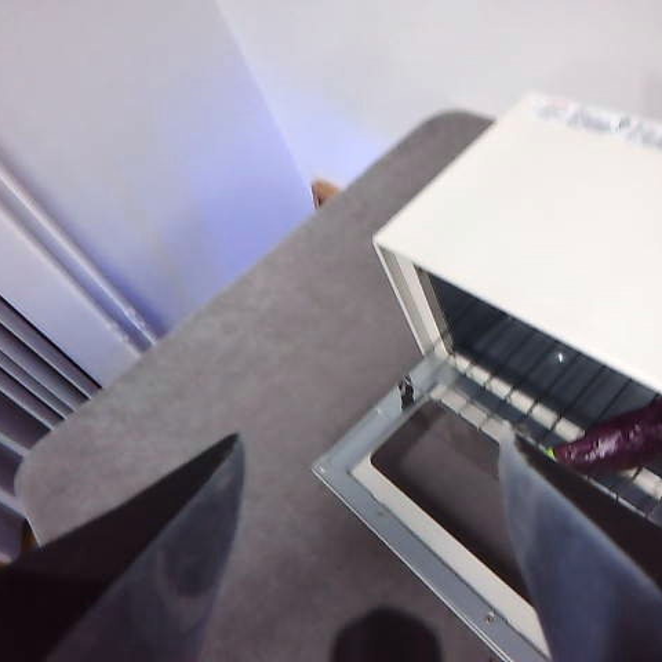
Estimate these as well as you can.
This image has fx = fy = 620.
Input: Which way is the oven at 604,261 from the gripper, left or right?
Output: Right
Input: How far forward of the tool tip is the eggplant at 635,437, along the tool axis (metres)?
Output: About 0.251 m
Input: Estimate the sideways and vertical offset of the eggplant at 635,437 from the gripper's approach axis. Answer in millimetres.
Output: 175 mm to the right / 149 mm down
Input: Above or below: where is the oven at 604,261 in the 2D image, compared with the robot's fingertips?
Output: Above
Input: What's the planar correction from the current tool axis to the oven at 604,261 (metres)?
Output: 0.150 m to the right / 0.035 m down
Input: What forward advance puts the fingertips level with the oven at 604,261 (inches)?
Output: About 11.2 in
